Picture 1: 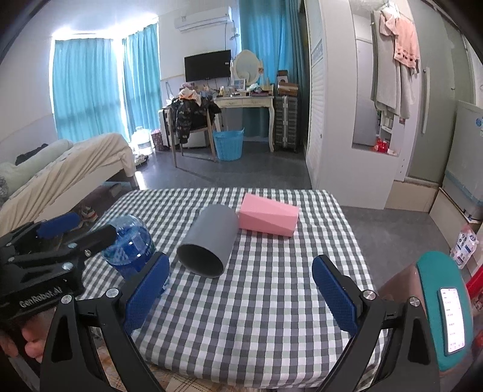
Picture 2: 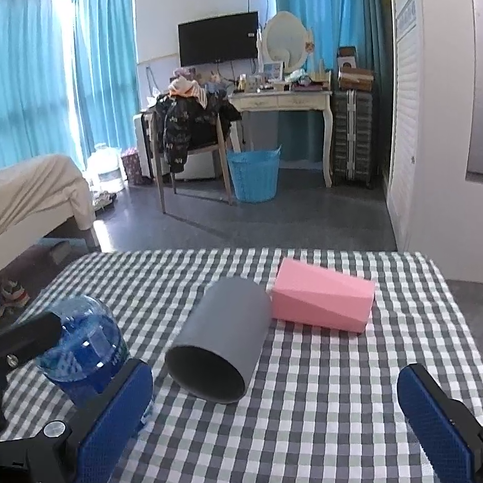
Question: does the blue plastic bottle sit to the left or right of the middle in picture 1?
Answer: left

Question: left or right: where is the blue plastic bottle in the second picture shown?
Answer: left

